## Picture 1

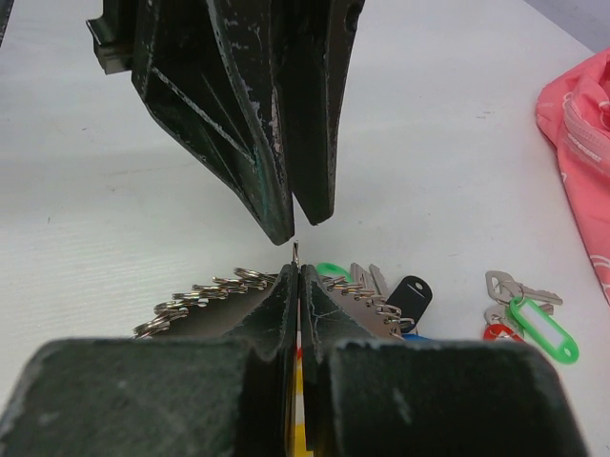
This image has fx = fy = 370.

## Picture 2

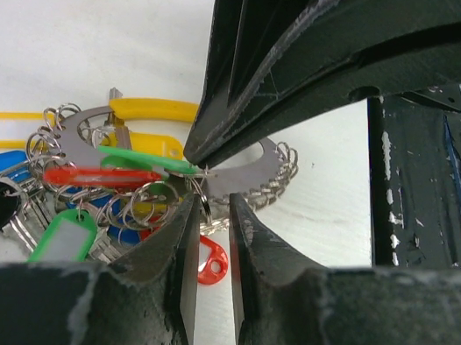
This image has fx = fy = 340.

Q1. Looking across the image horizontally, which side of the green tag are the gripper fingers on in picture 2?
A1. Right.

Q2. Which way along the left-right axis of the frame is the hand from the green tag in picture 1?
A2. Left.

